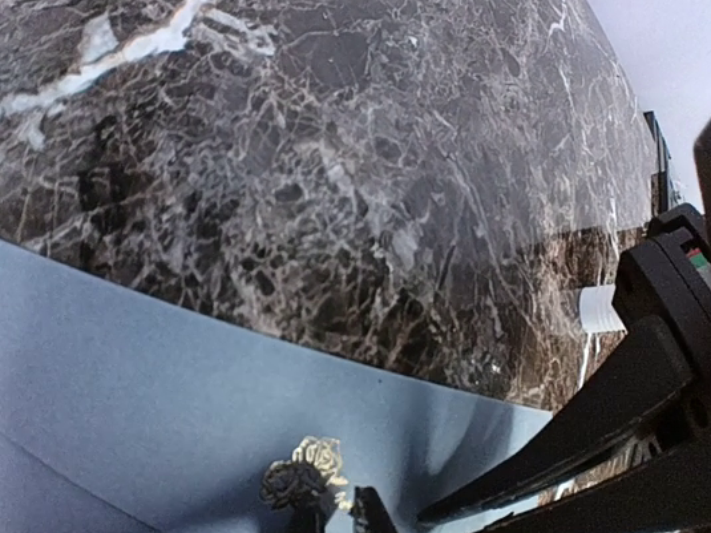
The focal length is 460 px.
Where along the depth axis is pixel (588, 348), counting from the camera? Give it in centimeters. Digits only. 21.1
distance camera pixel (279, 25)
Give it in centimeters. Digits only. 11.2
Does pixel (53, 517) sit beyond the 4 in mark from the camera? no
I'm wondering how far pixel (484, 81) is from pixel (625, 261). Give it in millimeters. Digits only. 109
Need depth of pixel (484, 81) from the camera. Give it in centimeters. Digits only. 17.9
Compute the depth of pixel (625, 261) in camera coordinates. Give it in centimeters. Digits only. 10.3
